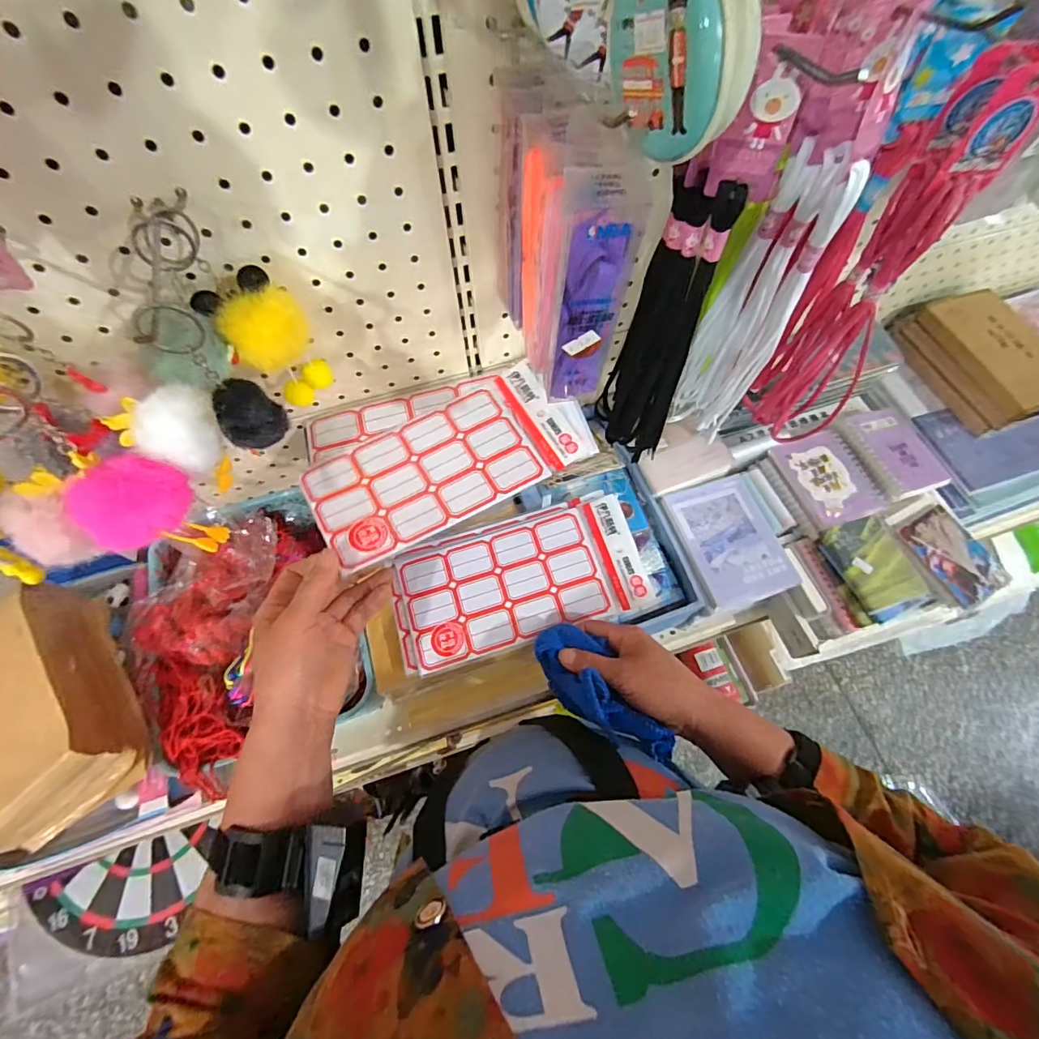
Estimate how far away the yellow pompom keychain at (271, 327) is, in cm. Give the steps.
Endpoints: (237, 271), (325, 390)
True size ≈ 10.9 cm
Size in pixels = sqrt((325 - 237)^2 + (390 - 271)^2) = 148 px
Focal length ≈ 480 px
Distance from the camera = focal length * true size / size in pixels = 480 * 10.9 / 148 = 35.4 cm
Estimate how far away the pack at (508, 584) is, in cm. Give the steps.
Endpoints: (395, 623), (637, 546)
True size ≈ 25.8 cm
Size in pixels = sqrt((637 - 395)^2 + (623 - 546)^2) = 254 px
Distance from the camera = focal length * true size / size in pixels = 480 * 25.8 / 254 = 48.8 cm
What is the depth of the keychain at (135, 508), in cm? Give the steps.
Endpoints: (61, 501), (195, 501)
True size ≈ 8.3 cm
Size in pixels = 195 - 61 = 134 px
Distance from the camera = focal length * true size / size in pixels = 480 * 8.3 / 134 = 29.7 cm
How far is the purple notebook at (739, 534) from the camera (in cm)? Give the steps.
Endpoints: (703, 483), (759, 602)
True size ≈ 14.8 cm
Size in pixels = sqrt((759 - 703)^2 + (602 - 483)^2) = 132 px
Distance from the camera = focal length * true size / size in pixels = 480 * 14.8 / 132 = 53.8 cm
